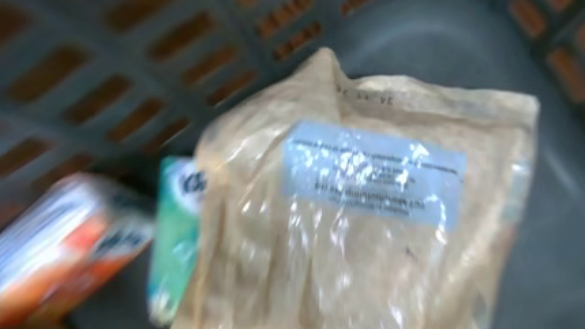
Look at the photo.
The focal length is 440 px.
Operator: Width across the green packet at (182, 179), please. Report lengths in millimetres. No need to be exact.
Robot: about 19 millimetres
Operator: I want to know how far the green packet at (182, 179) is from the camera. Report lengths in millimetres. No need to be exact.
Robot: about 190 millimetres
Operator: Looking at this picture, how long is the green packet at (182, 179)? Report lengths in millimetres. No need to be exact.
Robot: about 73 millimetres
